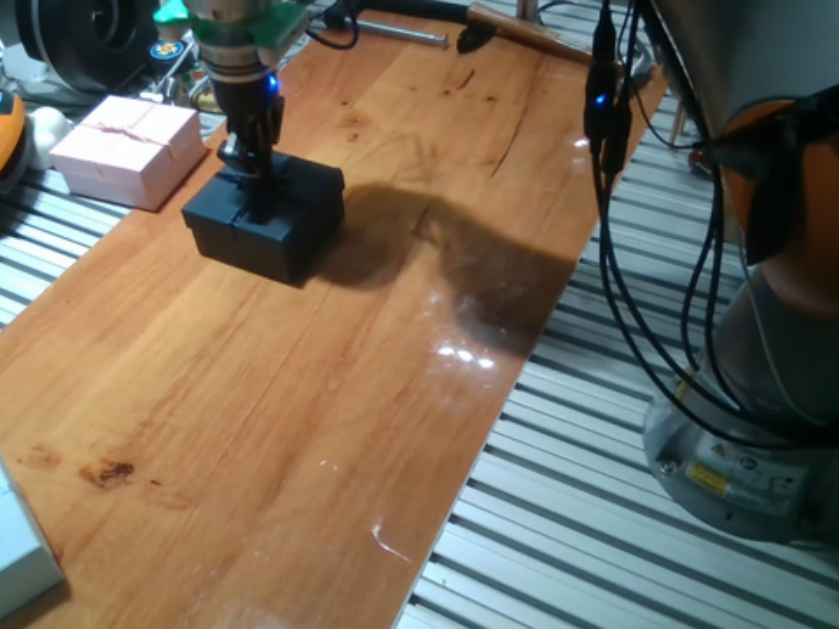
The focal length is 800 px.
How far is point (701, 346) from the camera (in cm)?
72.0
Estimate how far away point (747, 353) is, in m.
0.677
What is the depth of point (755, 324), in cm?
67.9
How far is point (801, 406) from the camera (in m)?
0.656
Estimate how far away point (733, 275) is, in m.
0.717
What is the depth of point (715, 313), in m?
0.714
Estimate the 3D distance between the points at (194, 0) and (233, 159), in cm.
18.2
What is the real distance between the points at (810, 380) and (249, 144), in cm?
64.3
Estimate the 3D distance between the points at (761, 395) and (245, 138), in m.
0.613
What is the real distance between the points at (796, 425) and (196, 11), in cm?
68.2
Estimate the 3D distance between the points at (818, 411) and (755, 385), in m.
0.051
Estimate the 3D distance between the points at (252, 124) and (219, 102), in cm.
4.7
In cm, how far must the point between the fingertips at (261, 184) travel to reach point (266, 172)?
1.7
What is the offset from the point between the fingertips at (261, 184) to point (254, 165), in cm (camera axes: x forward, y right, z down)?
-5.3, 0.1, -1.5
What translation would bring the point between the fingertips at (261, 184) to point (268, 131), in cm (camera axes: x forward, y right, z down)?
-5.8, 1.9, -5.4
